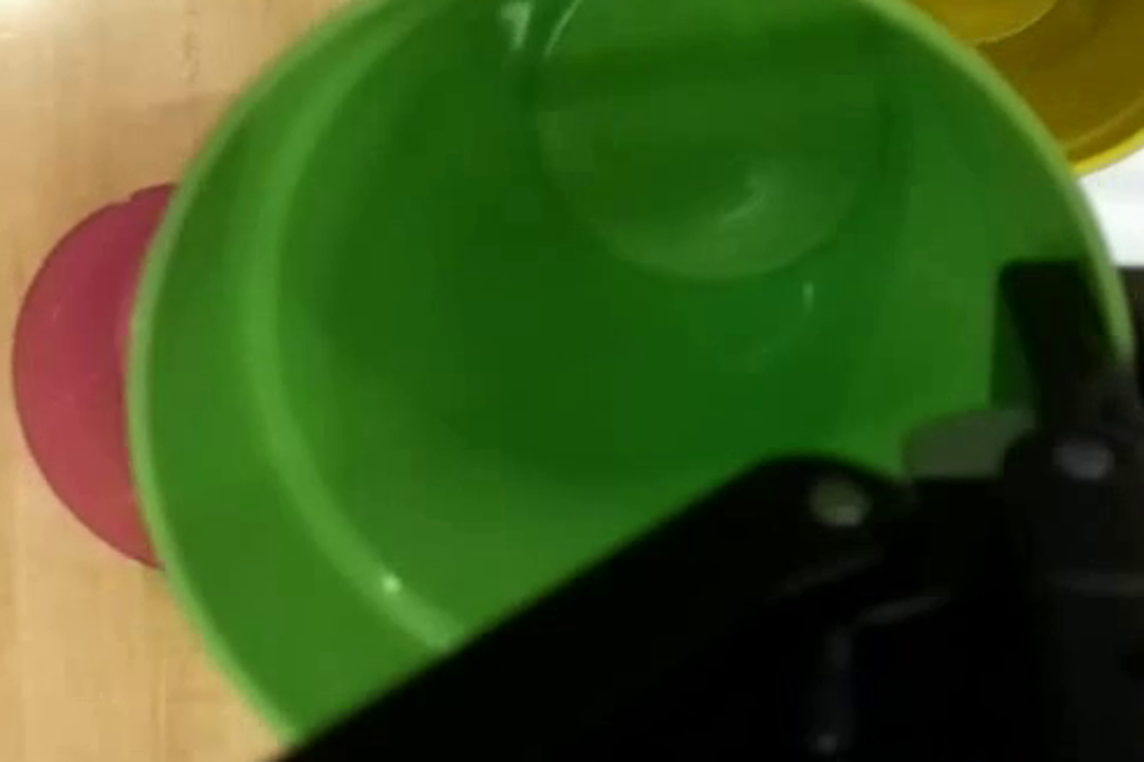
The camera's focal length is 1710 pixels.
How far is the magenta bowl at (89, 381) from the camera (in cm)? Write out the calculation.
Real size ≈ 9.4 cm
Edge pixels: (81, 519), (94, 212)
Size in the image = √((94 - 81)² + (519 - 212)²) = 307 px
Depth = focal length · real size / size in the image = 1710 · 9.4 / 307 = 52.4 cm
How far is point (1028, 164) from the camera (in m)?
0.170
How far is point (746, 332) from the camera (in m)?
0.252
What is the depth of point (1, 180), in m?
0.529
